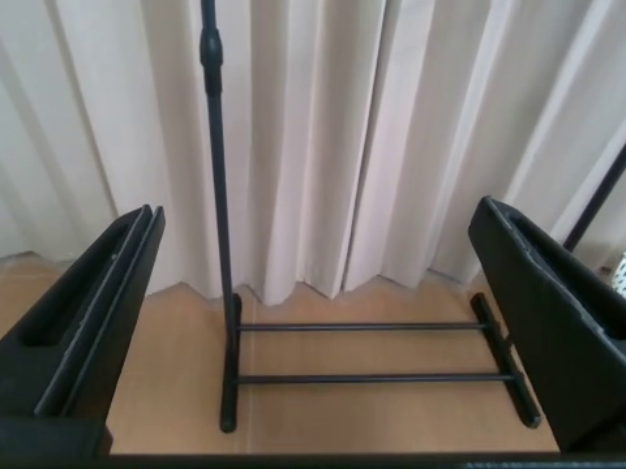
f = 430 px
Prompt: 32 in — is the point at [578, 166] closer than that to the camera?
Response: No.

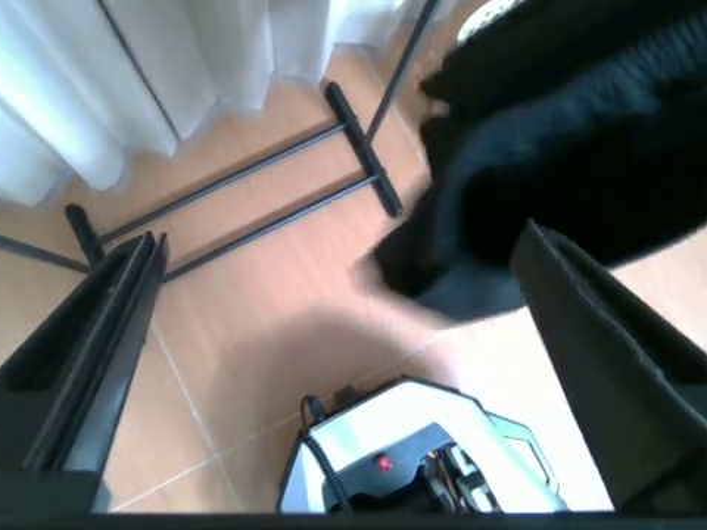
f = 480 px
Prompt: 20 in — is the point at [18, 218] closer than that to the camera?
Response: No.

